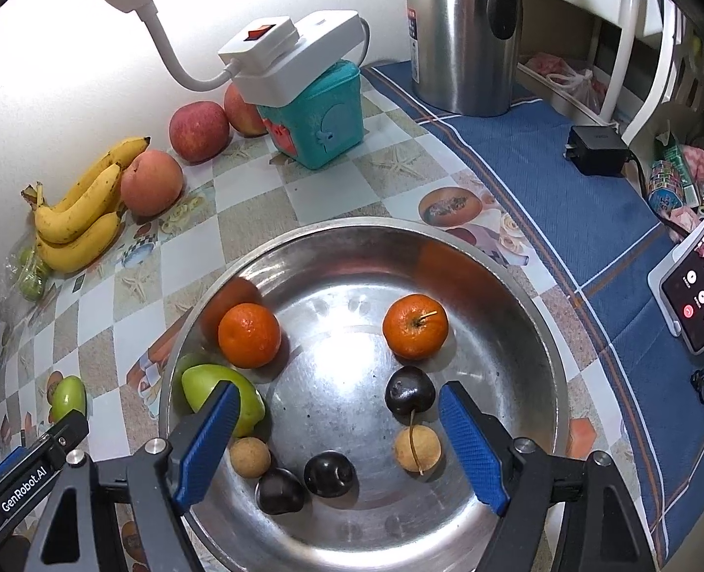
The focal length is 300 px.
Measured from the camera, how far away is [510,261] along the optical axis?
19.6 centimetres

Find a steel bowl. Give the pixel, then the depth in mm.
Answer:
(507,283), 156 mm

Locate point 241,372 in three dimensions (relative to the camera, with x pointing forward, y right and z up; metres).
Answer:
(0.186, -0.074, -0.057)

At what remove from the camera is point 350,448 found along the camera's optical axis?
158mm

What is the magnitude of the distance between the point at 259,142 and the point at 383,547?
1.257ft

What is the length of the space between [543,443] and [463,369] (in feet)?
0.224

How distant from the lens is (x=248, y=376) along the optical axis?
0.185 meters

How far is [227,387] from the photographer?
101mm

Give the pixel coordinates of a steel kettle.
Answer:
(461, 40)

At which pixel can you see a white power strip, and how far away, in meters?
(290,66), 0.161 meters

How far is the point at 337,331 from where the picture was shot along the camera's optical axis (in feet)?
0.629

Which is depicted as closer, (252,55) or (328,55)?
(252,55)

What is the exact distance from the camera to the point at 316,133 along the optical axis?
0.228 meters

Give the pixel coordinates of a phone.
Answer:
(697, 302)

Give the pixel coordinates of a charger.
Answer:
(596,149)

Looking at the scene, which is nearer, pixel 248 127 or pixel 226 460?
pixel 226 460

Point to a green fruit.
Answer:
(206, 388)

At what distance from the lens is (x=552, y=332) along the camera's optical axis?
6.66 inches

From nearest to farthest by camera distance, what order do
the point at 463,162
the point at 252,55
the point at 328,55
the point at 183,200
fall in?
the point at 252,55 < the point at 328,55 < the point at 463,162 < the point at 183,200

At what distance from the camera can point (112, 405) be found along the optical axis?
7.27 inches

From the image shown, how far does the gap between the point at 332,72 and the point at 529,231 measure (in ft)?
0.653

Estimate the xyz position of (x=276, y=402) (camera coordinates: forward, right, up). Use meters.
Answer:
(0.176, -0.047, -0.073)

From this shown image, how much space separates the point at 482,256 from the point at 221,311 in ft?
0.544
